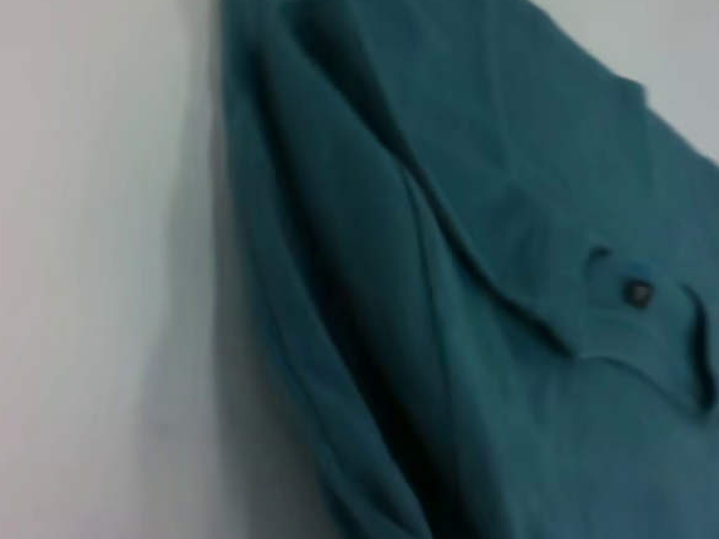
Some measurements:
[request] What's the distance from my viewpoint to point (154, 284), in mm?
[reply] 200 mm.
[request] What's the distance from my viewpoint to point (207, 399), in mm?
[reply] 197 mm.
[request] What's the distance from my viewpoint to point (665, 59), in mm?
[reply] 657 mm.
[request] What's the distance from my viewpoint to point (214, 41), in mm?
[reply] 255 mm.
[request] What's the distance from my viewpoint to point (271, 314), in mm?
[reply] 220 mm.
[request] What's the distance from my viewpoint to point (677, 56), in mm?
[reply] 689 mm.
